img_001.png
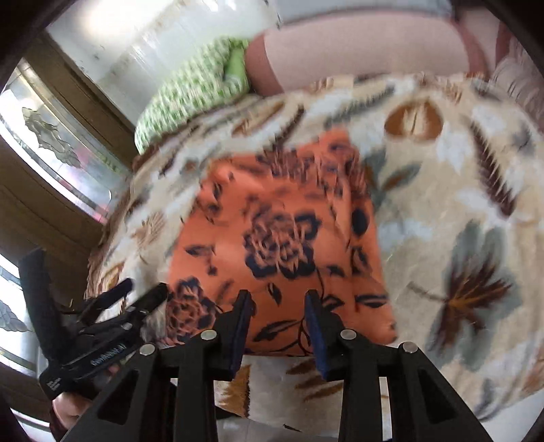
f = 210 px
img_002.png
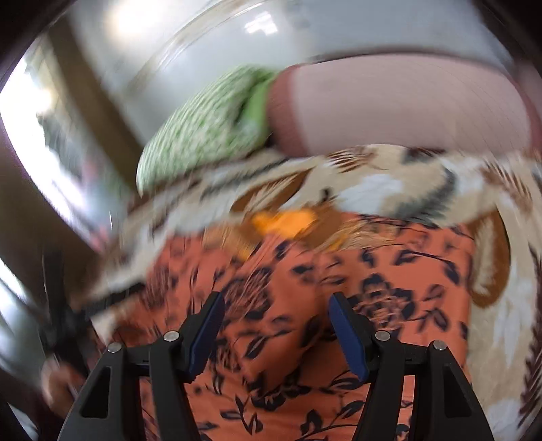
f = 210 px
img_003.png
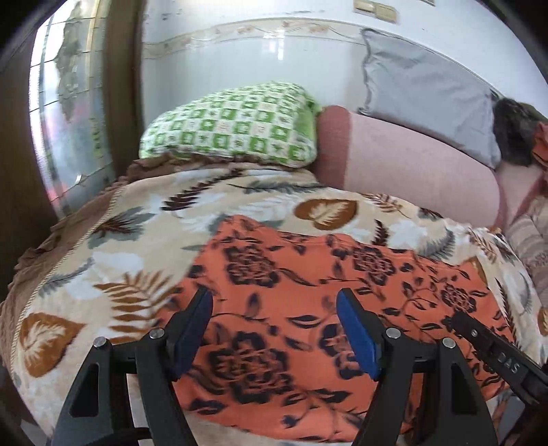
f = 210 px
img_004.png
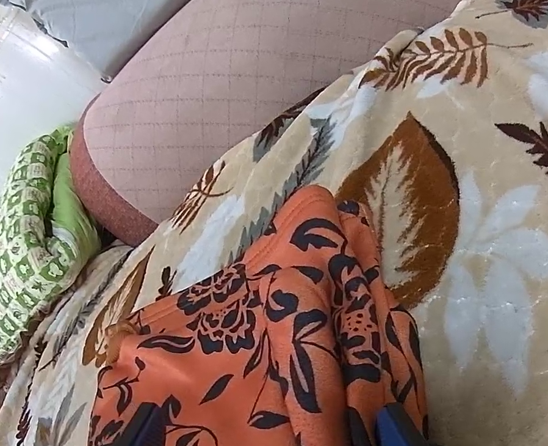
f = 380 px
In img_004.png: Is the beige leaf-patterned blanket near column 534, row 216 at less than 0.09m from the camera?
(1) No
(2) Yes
1
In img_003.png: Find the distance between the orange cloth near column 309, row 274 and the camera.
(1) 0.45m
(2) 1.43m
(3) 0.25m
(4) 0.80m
3
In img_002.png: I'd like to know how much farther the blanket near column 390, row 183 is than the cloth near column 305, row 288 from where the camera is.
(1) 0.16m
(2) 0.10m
2
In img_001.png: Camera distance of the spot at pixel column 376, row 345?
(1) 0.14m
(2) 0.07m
2
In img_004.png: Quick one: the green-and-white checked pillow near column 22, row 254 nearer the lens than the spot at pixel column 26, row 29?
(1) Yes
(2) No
1
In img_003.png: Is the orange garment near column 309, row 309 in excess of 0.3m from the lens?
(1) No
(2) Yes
1
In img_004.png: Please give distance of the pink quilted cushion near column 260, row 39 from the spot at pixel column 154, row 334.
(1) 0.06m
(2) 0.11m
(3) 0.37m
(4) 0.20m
3
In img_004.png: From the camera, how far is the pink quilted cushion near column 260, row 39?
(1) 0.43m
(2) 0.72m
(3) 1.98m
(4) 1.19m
1
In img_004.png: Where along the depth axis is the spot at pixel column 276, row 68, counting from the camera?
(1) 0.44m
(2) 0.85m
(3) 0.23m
1
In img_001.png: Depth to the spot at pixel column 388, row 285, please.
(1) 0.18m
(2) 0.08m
1
